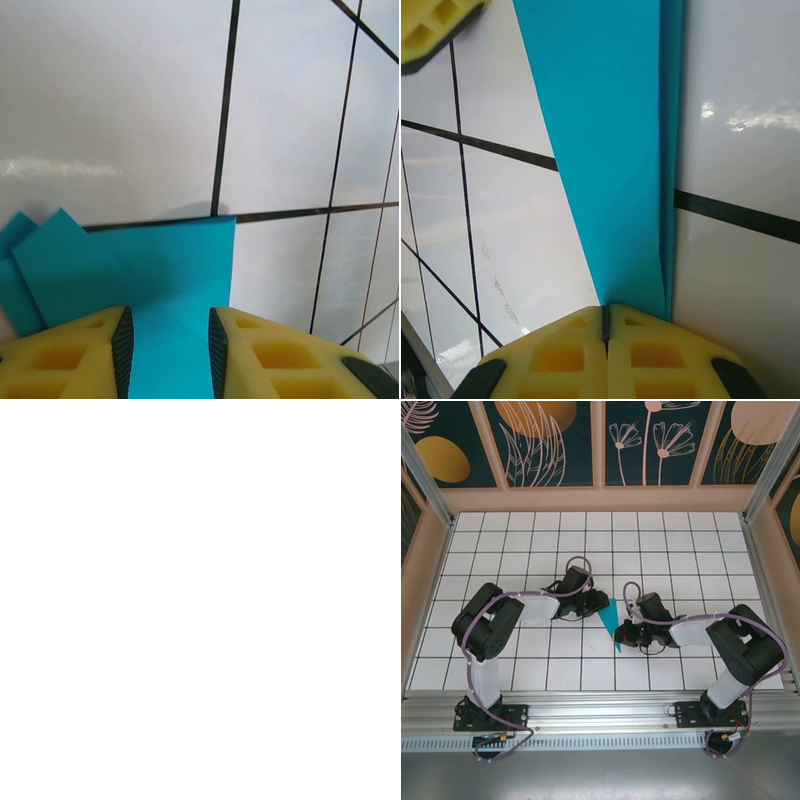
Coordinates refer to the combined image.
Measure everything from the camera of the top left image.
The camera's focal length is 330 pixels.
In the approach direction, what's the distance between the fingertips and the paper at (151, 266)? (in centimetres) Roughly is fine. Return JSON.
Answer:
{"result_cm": 1}
